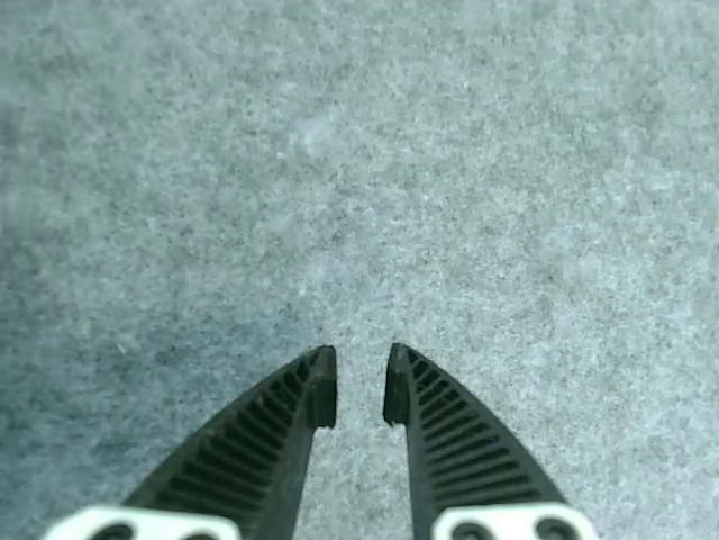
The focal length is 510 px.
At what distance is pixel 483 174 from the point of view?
19.1cm

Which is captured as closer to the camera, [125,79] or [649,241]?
[125,79]

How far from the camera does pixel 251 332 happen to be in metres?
0.156

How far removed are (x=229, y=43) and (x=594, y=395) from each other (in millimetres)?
178

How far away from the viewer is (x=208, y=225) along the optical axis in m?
0.157

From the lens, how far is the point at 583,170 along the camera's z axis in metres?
0.206

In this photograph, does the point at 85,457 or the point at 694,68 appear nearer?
the point at 85,457

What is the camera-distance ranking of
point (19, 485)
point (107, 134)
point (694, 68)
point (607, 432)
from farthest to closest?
1. point (694, 68)
2. point (607, 432)
3. point (107, 134)
4. point (19, 485)

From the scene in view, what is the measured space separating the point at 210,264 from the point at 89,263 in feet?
0.108

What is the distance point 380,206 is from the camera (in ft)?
0.576

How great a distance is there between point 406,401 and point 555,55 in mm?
167

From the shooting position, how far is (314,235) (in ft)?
0.547

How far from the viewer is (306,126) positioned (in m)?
0.172

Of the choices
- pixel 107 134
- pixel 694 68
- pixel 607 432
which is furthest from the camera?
pixel 694 68

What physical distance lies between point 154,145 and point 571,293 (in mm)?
155

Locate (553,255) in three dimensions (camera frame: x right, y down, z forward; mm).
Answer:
(75, -2, 195)

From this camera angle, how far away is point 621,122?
0.707ft

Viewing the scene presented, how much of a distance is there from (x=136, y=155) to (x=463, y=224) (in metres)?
0.111

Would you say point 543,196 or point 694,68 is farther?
point 694,68

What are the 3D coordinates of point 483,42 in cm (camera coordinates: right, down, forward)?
(5.0, -8.5, 20.1)

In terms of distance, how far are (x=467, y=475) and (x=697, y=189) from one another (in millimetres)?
200

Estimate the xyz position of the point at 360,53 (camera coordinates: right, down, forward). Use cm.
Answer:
(0.1, -7.4, 18.3)

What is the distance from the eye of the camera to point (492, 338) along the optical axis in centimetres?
18.1
